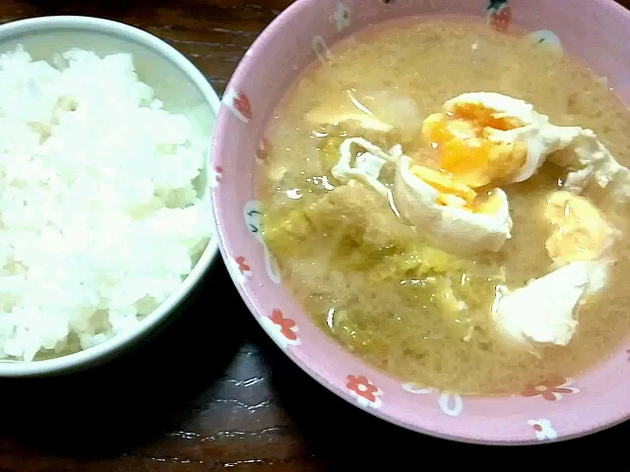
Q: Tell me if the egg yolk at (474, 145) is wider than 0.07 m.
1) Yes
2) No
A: 2
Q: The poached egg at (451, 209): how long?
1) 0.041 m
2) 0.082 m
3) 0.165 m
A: 1
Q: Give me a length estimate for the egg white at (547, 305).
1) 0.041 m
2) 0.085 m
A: 1
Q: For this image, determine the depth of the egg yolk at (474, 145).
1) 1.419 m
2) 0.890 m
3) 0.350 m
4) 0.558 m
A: 3
